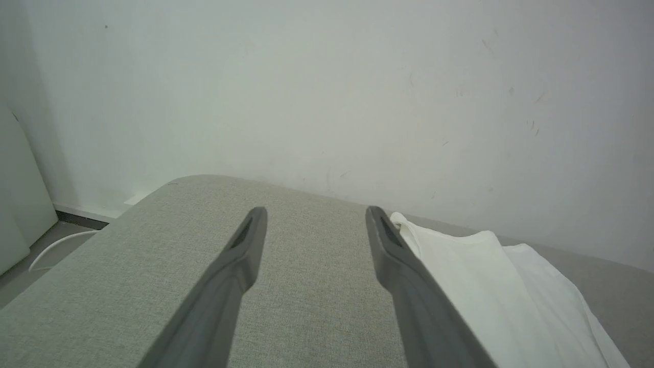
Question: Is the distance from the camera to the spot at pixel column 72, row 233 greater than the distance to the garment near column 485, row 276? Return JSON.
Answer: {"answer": true}

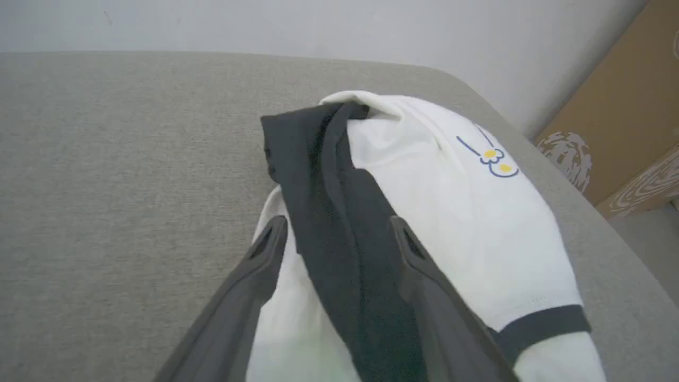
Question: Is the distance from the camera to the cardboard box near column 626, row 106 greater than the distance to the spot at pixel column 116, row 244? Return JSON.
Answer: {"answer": true}

